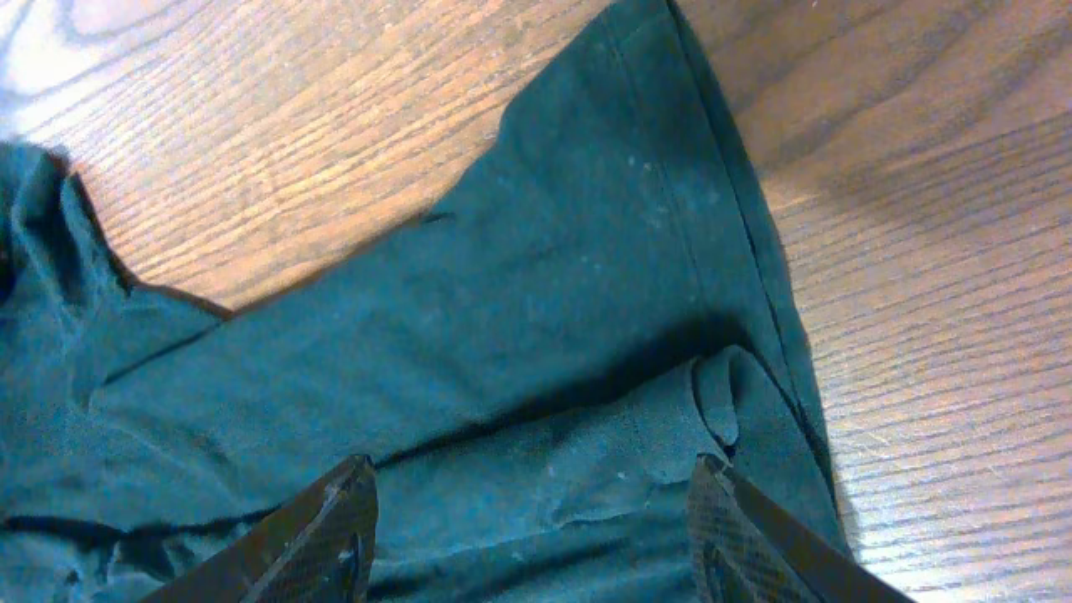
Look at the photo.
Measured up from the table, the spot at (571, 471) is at 2cm.
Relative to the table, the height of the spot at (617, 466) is 3cm.
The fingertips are 12cm off the table.
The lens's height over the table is 20cm.
